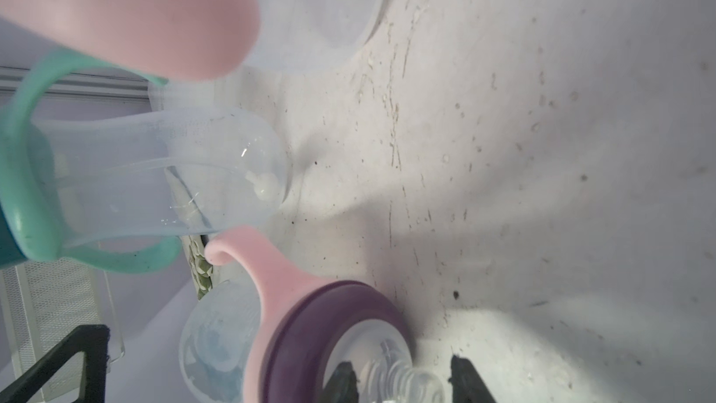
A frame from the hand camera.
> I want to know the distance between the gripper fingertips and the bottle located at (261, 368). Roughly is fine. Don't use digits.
Five centimetres.
